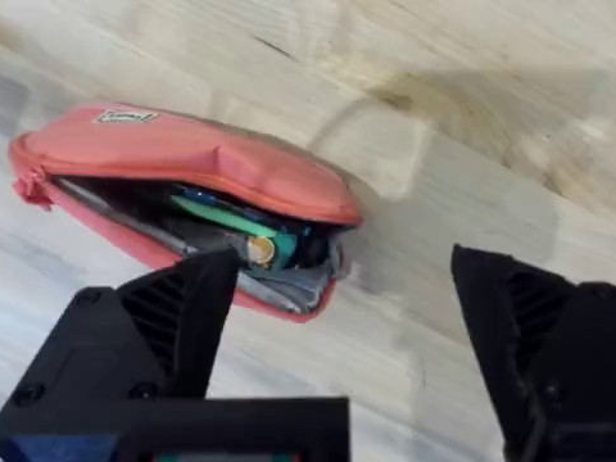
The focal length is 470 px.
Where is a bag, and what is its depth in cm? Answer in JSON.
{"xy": [161, 154], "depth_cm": 27.6}
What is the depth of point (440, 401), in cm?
38.7
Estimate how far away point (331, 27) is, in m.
0.329
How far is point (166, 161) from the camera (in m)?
0.276
